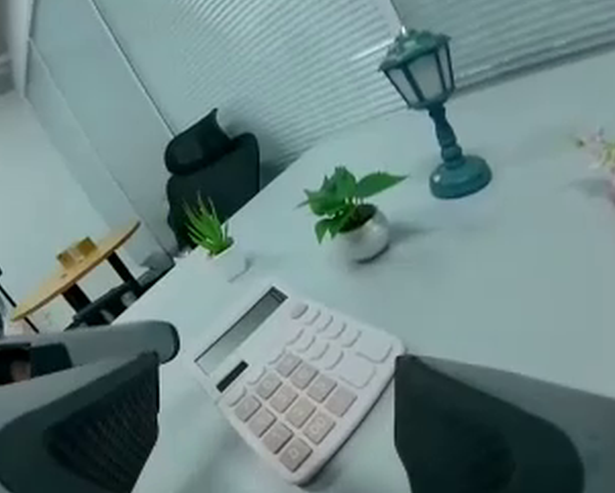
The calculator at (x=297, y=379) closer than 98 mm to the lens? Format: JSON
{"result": false}
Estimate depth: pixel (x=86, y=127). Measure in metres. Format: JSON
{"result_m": 1.857}
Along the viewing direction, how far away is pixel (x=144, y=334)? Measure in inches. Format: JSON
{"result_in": 6.7}
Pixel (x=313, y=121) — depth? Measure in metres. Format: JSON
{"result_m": 0.934}
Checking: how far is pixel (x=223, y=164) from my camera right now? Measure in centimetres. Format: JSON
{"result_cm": 105.4}
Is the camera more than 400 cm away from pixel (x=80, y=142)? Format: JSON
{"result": false}
